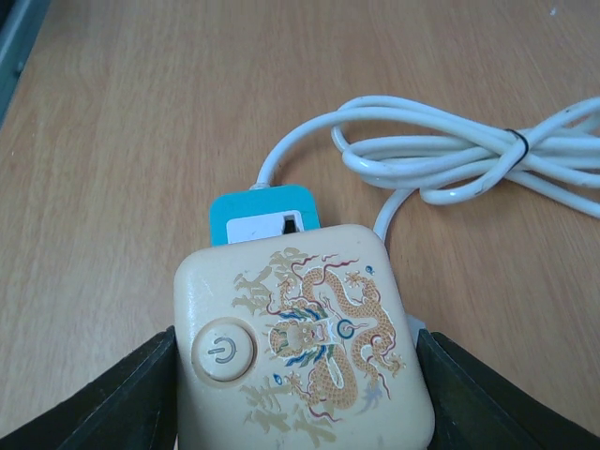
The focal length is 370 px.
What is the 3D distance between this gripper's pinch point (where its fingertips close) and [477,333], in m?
0.12

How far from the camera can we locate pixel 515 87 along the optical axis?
0.25m

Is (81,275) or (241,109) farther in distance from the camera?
(241,109)

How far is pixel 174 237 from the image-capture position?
0.638 feet

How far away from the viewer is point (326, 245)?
0.09m

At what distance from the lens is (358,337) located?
8.3 centimetres

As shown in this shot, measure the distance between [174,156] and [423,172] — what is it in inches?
5.54

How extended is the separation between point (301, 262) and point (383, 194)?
0.13m

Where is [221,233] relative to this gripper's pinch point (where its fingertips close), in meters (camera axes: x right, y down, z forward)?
(-0.033, -0.029, 0.065)

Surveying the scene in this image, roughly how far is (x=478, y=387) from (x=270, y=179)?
157 millimetres

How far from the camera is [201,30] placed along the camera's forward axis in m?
0.27

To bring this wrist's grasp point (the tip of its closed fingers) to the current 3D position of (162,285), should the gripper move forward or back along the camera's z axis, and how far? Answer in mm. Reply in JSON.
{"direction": "forward", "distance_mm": 88}

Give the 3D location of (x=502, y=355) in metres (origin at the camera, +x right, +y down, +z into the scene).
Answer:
(0.096, 0.063, 0.171)

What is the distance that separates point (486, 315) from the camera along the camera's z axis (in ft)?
0.59

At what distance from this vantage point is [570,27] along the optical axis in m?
0.28

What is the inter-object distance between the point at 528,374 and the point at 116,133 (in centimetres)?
25.7

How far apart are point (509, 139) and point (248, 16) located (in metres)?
0.21

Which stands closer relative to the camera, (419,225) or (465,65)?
(419,225)

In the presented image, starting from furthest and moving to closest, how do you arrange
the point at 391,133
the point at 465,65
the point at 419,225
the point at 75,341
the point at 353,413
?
the point at 465,65 > the point at 391,133 > the point at 419,225 > the point at 75,341 > the point at 353,413

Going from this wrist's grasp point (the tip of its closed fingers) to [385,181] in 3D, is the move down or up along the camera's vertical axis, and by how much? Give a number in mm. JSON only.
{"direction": "up", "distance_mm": 55}

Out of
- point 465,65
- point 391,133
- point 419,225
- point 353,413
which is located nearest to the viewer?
point 353,413

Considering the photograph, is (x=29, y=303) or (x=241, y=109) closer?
(x=29, y=303)

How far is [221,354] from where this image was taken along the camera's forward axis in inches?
3.19

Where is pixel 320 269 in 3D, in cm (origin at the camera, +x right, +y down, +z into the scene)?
(0.6, 1.1, 9.0)

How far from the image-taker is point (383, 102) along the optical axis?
21.4cm

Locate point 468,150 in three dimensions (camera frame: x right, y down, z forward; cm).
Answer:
(9.0, -3.8, 19.4)

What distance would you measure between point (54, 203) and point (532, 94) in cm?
30.8
